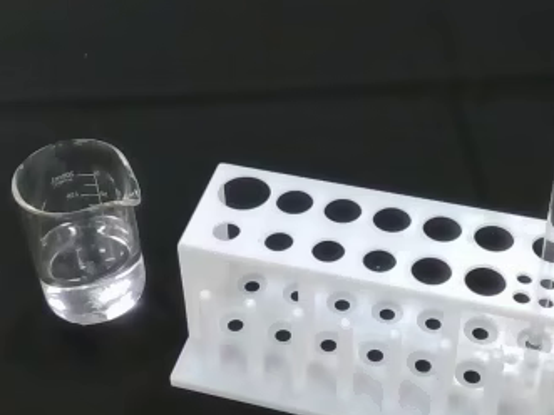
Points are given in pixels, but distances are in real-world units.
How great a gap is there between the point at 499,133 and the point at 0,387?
1.292ft

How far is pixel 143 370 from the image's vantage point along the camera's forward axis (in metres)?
0.618

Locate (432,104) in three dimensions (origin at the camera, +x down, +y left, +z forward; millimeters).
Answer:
(-80, -121, 788)

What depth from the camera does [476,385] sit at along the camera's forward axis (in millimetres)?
560

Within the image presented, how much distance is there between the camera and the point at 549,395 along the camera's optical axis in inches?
21.29

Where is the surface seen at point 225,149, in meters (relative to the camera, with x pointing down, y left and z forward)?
(-0.043, 0.039, 0.758)

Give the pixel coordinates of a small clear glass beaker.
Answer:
(81,231)

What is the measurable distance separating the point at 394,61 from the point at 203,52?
6.25 inches

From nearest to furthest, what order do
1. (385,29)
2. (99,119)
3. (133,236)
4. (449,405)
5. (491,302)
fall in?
1. (491,302)
2. (449,405)
3. (133,236)
4. (99,119)
5. (385,29)

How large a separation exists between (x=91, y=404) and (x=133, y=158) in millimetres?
213

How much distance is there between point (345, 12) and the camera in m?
0.881

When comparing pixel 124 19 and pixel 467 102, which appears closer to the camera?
pixel 467 102

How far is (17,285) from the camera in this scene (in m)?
0.669

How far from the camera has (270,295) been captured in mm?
573

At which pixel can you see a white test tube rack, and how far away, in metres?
(392, 310), 0.550 metres

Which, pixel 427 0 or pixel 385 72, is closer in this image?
pixel 385 72

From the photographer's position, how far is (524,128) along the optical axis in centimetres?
76.4

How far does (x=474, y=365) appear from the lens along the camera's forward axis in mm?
553

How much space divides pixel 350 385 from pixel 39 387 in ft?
0.599
